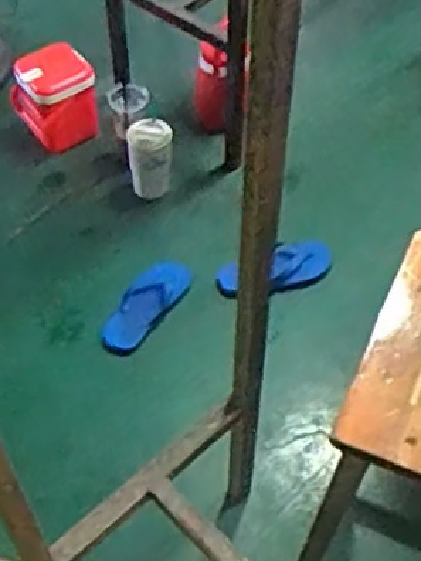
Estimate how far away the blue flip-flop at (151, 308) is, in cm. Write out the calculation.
Opposite edges: (182, 264), (105, 349)
Real size: about 23.1 cm
Apparent size = sqrt((182 - 105)^2 + (349 - 264)^2) = 115 px
Focal length: about 830 px
Depth = focal length * real size / apparent size = 830 * 23.1 / 115 = 166.7 cm
